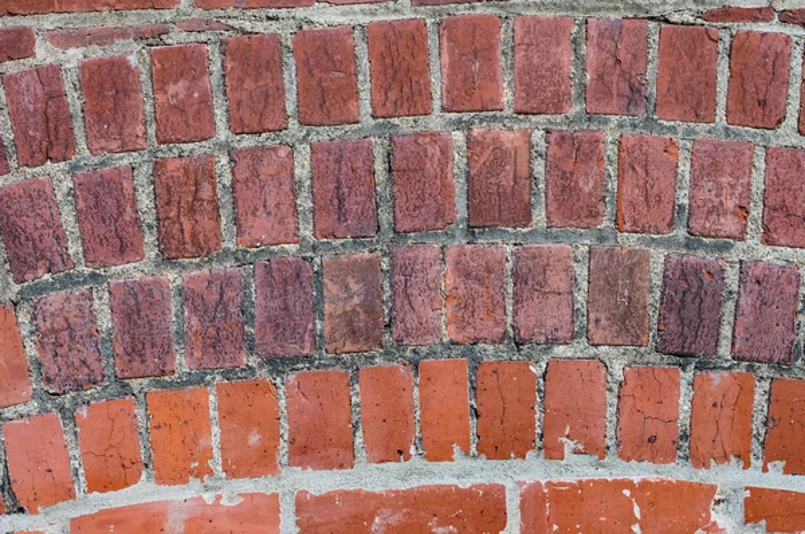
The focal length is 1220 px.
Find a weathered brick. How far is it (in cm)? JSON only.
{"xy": [691, 306], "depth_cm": 121.4}
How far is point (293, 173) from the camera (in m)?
1.200
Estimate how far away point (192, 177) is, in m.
1.203
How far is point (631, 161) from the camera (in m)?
1.203
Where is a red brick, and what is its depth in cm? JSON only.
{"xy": [187, 207], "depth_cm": 120.5}
